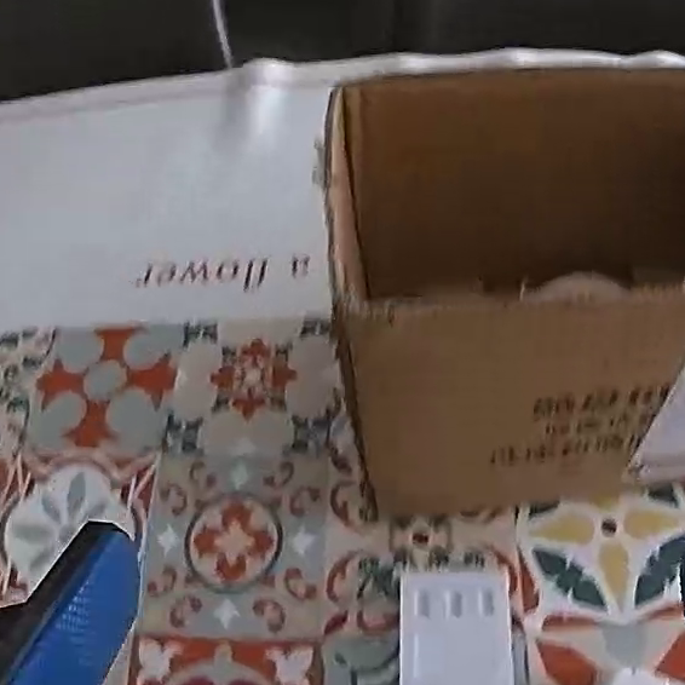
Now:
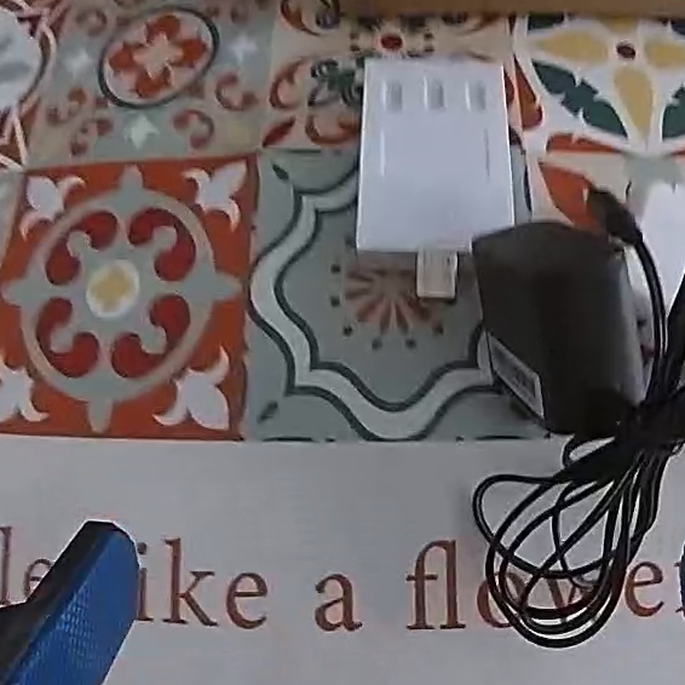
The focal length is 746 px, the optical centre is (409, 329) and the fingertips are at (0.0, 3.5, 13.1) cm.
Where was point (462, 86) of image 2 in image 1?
[476, 594]
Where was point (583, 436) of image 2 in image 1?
out of view
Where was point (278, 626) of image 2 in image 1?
out of view
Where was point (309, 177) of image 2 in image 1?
[361, 661]
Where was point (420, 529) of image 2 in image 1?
out of view
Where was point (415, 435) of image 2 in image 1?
out of view
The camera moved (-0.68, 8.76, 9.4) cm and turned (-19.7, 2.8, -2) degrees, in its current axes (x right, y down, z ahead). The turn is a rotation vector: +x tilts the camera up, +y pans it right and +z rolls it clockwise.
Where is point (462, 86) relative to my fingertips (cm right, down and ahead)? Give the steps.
Same point in image 1: (476, 594)
Lens distortion: too large to triangulate
Estimated depth ≈ 24.7 cm
Right of the camera ≈ 1.8 cm
Down from the camera ≈ -8.4 cm
From the fingertips = (right, down, depth) - fingertips = (1.8, -8.4, 24.7) - (0.0, 3.5, 13.1) = (1.8, -11.9, 11.6) cm
Between the fingers? no
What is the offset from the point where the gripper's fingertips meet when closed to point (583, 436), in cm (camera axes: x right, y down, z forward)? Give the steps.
Same point in image 1: out of view, so can't triangulate
Estimated depth ≈ 17.7 cm
Right of the camera = (x - centre x) * depth / focal length = (583 - 409) * 17.7 / 746 = 4.1 cm
Down from the camera = (y - centre y) * depth / focal length = (436 - 329) * 17.7 / 746 = 2.5 cm
From the fingertips = (right, down, depth) - fingertips = (4.1, 2.5, 17.7) - (0.0, 3.5, 13.1) = (4.1, -1.0, 4.6) cm
Between the fingers? no
